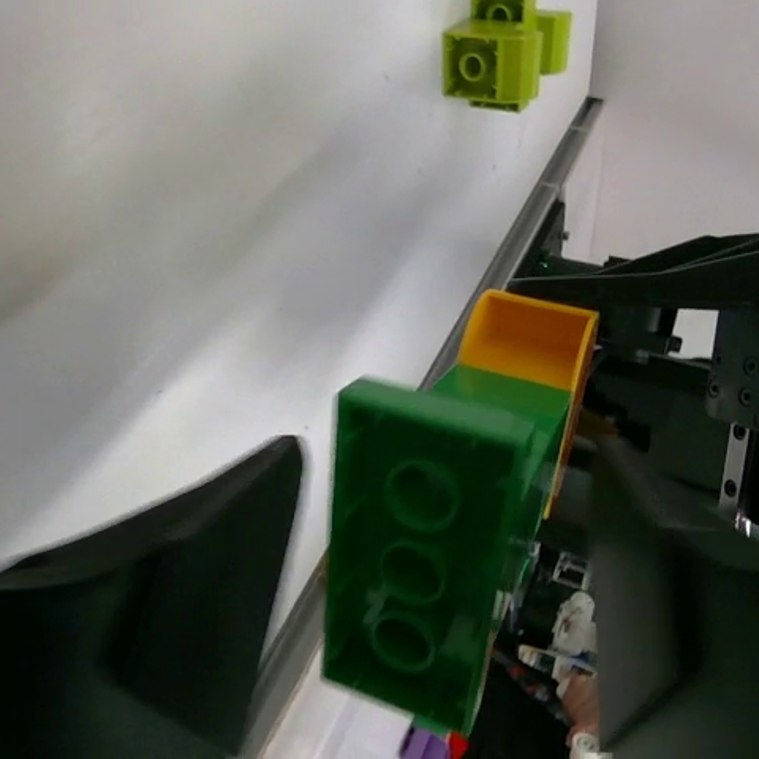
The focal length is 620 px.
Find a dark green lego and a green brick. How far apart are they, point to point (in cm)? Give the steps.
Dark green lego: at (443, 470), depth ≈ 9.9 cm
Green brick: at (489, 56), depth ≈ 31.5 cm
Difference across the image ≈ 18.3 cm
Depth difference = 31.5 − 9.9 = 21.6 cm
Distance = √(difference across the image² + depth difference²) = √(18.3² + 21.6²) = 28.3 cm
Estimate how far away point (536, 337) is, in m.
0.17
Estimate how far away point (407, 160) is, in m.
0.31
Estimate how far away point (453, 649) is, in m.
0.11
